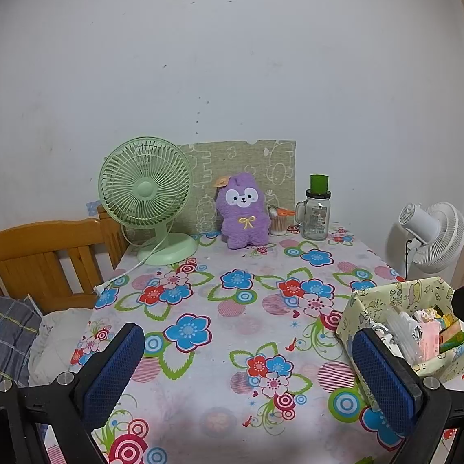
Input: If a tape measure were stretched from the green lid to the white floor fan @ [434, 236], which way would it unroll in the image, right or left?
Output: right
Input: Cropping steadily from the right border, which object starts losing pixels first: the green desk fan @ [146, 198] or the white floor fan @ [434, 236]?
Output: the white floor fan
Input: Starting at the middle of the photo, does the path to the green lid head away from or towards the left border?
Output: away from
